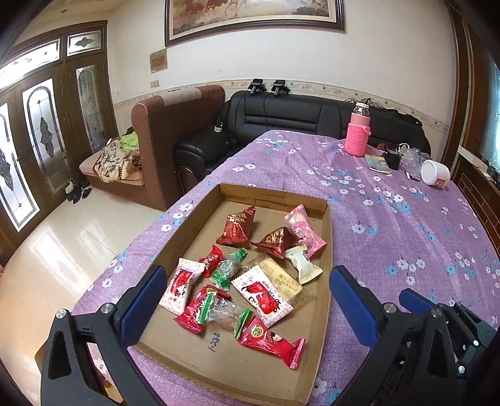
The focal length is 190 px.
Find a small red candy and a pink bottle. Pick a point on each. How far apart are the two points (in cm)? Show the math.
Small red candy: pixel (238, 224), depth ≈ 27.7 cm
Pink bottle: pixel (358, 130), depth ≈ 51.8 cm
Offset across the image ≈ 47.0 cm
Depth offset = 51.8 - 27.7 = 24.1 cm
Distance = √(offset across the image² + depth offset²) = √(47.0² + 24.1²) = 52.8 cm
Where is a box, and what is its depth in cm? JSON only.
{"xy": [233, 369], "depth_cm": 14.7}
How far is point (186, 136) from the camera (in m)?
1.405
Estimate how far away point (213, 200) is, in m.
0.345
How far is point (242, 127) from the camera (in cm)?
154.5
